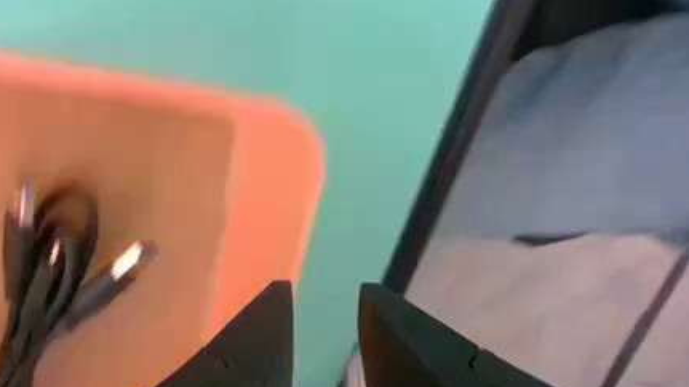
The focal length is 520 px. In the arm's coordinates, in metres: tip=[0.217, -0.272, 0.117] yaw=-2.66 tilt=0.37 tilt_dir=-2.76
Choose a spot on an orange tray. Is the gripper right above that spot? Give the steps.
Orange tray: pixel (262, 160)
Going straight down, the gripper lands at: (197, 151)
Offset right in the image ~ 0.030 m
Offset up in the image ~ -0.008 m
Image right, in the arm's axes = (cos(yaw), sin(yaw)) = (cos(-2.66), sin(-2.66)) = (-0.886, -0.463)
Image up, in the arm's axes = (-sin(yaw), cos(yaw)) = (0.463, -0.886)
Move = offset right * image right + offset up * image up = 0.030 * (-0.886, -0.463) + (-0.008) * (0.463, -0.886) = (-0.030, -0.007) m
Goal = tip + move = (0.217, -0.272) + (-0.030, -0.007) = (0.187, -0.279) m
Distance to move = sqrt((-0.030)**2 + (-0.007)**2) = 0.031 m
Lined up (within 0.02 m)? 0.031 >= 0.02, so no
